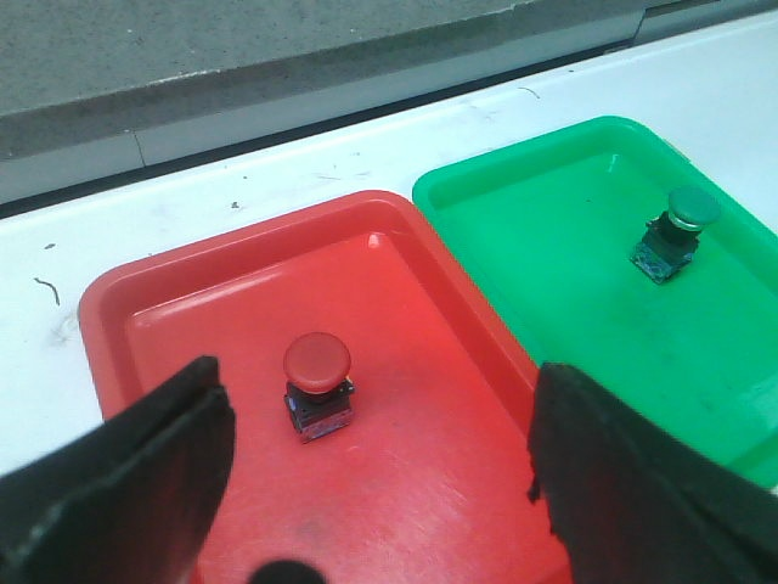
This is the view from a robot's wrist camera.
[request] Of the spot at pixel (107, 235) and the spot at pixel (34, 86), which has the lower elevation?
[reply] It's the spot at pixel (107, 235).
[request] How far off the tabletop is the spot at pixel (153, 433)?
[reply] It's 29.6 centimeters up.
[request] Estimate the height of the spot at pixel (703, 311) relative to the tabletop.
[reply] It's 0.0 centimeters up.
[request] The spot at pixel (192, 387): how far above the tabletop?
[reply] Its height is 29.0 centimeters.
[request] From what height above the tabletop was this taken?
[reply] It's 37.5 centimeters up.
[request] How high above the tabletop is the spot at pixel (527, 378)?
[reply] Its height is 3.3 centimeters.
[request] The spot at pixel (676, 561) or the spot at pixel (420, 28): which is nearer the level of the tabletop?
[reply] It's the spot at pixel (420, 28).
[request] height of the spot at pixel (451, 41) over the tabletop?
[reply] It's 7.4 centimeters up.
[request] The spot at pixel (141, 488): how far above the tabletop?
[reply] It's 29.6 centimeters up.
